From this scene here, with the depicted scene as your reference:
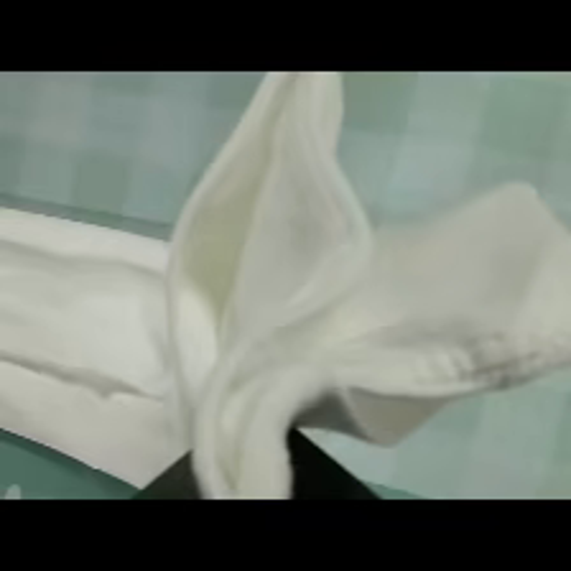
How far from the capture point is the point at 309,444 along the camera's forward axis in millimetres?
166

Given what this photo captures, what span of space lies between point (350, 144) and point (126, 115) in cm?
14.4

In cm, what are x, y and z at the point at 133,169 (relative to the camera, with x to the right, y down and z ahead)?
(-7.4, -9.5, 37.7)

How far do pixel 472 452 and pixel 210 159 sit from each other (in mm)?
236

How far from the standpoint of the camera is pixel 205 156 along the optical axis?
36.6cm

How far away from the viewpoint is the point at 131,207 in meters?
0.38

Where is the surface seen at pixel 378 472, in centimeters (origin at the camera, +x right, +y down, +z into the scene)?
(7.9, 9.4, 35.2)

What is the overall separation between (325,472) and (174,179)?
10.50 inches

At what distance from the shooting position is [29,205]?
0.39m

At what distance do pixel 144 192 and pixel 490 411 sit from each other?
9.84 inches

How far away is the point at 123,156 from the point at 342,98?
143mm

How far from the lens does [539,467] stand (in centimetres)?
33.3

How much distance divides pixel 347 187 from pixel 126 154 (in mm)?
146

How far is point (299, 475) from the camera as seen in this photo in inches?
5.73

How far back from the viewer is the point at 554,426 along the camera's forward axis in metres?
0.33

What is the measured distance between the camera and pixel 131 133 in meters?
0.38

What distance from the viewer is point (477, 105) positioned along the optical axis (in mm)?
328

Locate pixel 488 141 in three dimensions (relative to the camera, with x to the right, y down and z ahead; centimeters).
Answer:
(13.4, -9.8, 32.7)
